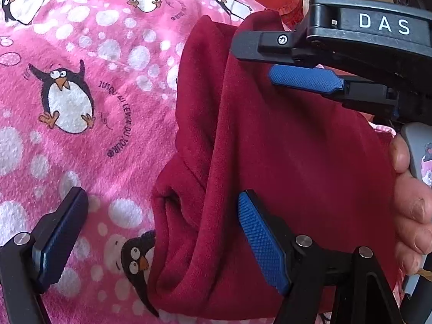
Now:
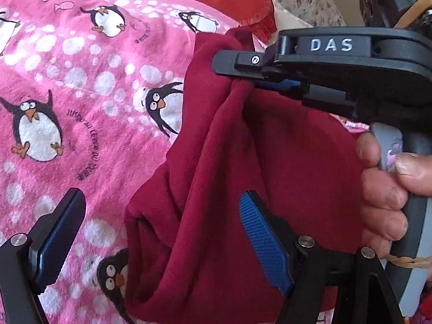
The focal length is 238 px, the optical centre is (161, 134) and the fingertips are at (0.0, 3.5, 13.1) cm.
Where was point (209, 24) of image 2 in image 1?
[243, 9]
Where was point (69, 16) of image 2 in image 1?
out of view
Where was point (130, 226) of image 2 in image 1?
[157, 208]
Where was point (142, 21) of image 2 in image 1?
out of view
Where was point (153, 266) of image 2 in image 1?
[178, 251]
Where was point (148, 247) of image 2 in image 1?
[174, 231]
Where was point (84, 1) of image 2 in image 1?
out of view
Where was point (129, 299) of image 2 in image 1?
[152, 286]
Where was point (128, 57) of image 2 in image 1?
[164, 33]
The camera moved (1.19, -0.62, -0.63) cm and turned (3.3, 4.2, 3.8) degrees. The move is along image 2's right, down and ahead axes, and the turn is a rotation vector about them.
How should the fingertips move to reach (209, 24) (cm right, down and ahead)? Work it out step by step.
Same point in image 1: (243, 9)
Lens distortion: too large to triangulate
Depth ≈ 26.8 cm
Right of the camera ≈ 5.9 cm
Down from the camera ≈ -13.5 cm
From the fingertips = (right, down, depth) - fingertips = (5.9, -13.5, 26.8) - (0.0, 3.5, 13.1) = (5.9, -17.0, 13.7) cm
Between the fingers? no
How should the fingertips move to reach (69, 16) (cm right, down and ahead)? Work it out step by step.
Same point in image 1: out of view, so can't triangulate
Depth ≈ 19.7 cm
Right of the camera ≈ -8.9 cm
Down from the camera ≈ -11.3 cm
From the fingertips = (right, down, depth) - fingertips = (-8.9, -11.3, 19.7) - (0.0, 3.5, 13.1) = (-8.9, -14.8, 6.6) cm
Between the fingers? no
